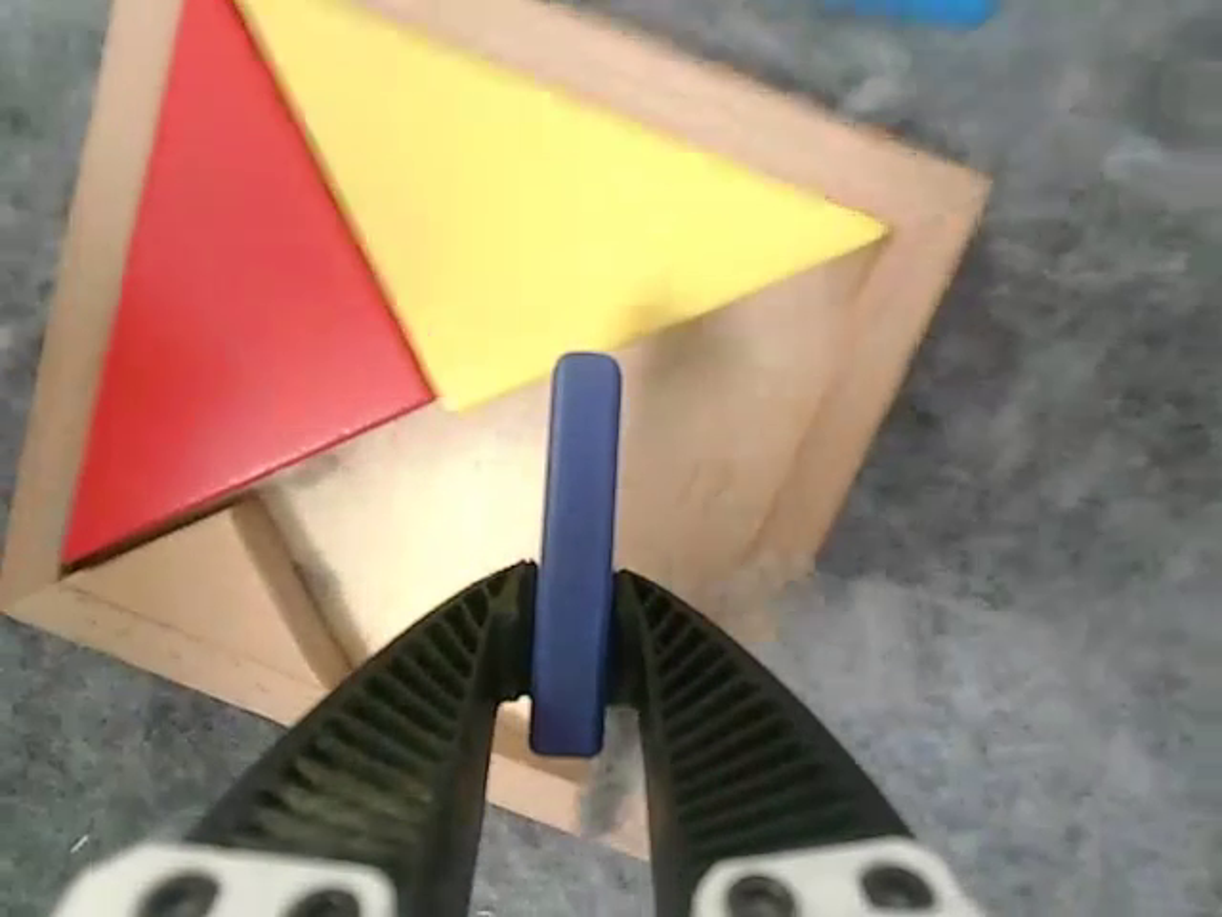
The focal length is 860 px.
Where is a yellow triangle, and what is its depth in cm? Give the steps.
Position in the image: (531, 228)
Edge pixels: (443, 401), (569, 97)
Size in pixels = sqrt((569 - 443)^2 + (401 - 97)^2) = 329 px
Actual size: about 4.7 cm
Distance from the camera = focal length * actual size / size in pixels = 860 * 4.7 / 329 = 12.3 cm
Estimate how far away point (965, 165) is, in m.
0.125
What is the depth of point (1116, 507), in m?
0.136
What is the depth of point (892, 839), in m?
0.080
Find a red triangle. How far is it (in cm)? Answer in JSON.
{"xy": [260, 352], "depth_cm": 13.3}
